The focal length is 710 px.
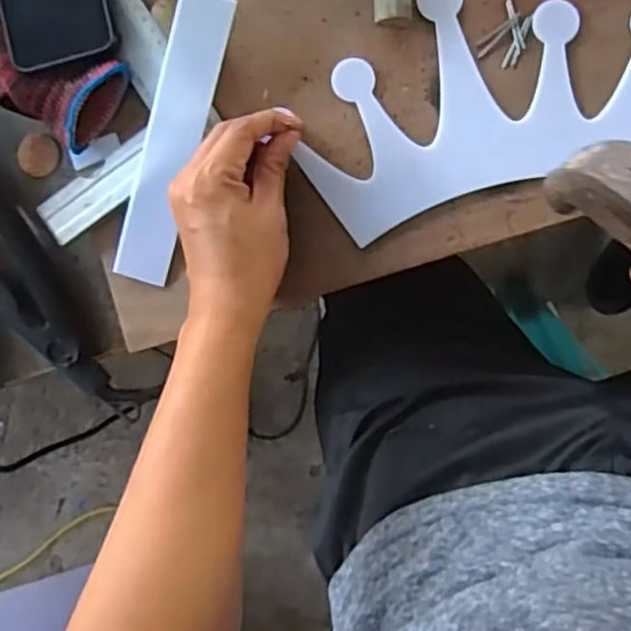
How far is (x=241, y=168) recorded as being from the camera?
0.446 meters

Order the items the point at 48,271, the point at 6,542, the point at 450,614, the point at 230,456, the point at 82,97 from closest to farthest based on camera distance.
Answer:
the point at 450,614
the point at 230,456
the point at 82,97
the point at 48,271
the point at 6,542

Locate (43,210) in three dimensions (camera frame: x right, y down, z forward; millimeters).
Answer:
(-198, -80, 528)

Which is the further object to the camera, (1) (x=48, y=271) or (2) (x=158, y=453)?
(1) (x=48, y=271)

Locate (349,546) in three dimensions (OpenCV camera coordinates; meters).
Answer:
(0.025, 0.158, 0.516)

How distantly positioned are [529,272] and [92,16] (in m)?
0.842

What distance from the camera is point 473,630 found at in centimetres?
36.9

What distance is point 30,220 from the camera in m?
0.553

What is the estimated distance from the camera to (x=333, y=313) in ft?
2.012

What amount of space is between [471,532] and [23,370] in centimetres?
37.1

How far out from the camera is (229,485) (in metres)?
0.429

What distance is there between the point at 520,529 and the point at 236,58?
0.365 meters

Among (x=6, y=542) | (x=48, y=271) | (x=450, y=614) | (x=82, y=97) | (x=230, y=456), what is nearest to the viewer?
(x=450, y=614)

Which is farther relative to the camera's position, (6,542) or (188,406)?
(6,542)

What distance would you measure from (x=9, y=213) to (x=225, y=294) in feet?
0.685

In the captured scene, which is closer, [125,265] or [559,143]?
[559,143]

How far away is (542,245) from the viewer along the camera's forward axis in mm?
1123

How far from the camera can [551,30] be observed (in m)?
0.448

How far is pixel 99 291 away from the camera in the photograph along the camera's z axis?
576 mm

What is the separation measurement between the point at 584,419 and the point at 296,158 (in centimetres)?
26.1

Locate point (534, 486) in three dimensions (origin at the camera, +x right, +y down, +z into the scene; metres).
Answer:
(0.136, 0.103, 0.443)

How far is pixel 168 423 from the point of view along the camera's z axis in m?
0.426

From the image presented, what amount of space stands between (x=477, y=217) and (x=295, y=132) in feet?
0.456
